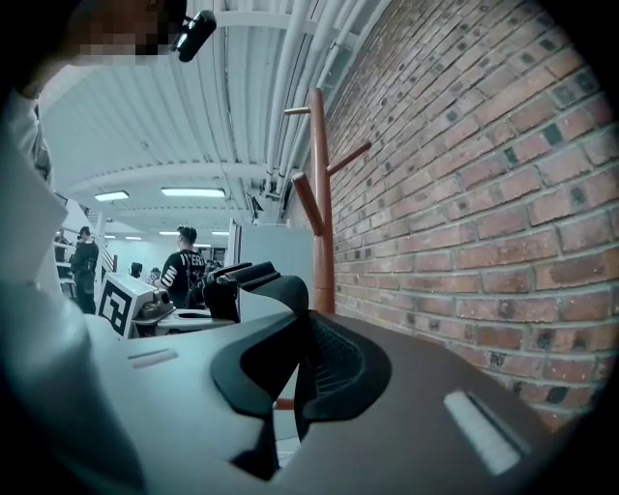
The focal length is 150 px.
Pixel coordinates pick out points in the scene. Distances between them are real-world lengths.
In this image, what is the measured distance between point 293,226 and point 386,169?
175.0 cm

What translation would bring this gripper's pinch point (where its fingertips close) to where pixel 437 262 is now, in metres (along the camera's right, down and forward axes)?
(0.340, -0.002, 0.199)

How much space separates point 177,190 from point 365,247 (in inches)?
120.90

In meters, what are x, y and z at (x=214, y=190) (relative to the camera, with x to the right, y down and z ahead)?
(-1.624, -0.890, 2.155)

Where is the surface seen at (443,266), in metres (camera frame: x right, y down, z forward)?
(0.337, 0.059, 0.289)

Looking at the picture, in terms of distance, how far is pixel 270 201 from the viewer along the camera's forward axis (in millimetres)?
2775

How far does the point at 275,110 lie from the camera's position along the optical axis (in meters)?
0.929

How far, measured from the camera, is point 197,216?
365.5cm

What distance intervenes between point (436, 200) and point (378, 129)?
16.03 inches

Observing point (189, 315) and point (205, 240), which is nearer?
point (189, 315)

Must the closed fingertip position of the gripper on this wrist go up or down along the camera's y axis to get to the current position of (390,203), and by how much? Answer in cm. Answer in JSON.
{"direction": "up", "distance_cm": 19.3}

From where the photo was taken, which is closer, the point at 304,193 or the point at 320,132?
the point at 304,193

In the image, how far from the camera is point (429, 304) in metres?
0.315

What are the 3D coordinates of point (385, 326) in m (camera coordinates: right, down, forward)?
(0.282, 0.310, 0.463)

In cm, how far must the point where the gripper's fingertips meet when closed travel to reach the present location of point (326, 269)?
10.0

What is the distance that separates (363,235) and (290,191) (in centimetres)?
224.7

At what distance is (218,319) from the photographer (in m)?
0.164

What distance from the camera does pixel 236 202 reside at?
131.20 inches

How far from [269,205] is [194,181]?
64.17 inches

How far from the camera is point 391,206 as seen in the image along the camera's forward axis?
466 mm

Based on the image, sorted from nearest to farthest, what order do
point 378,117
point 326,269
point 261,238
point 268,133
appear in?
point 326,269 < point 378,117 < point 261,238 < point 268,133

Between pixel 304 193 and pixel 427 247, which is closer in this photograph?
pixel 304 193

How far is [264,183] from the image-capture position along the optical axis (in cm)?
271.9

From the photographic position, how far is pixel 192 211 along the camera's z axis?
3.566 m

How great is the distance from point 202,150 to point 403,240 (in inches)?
104.29

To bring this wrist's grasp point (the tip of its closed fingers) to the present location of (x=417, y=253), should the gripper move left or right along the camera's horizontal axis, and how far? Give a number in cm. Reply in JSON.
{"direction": "right", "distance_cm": 32.1}

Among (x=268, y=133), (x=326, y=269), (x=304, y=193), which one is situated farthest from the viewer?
(x=268, y=133)
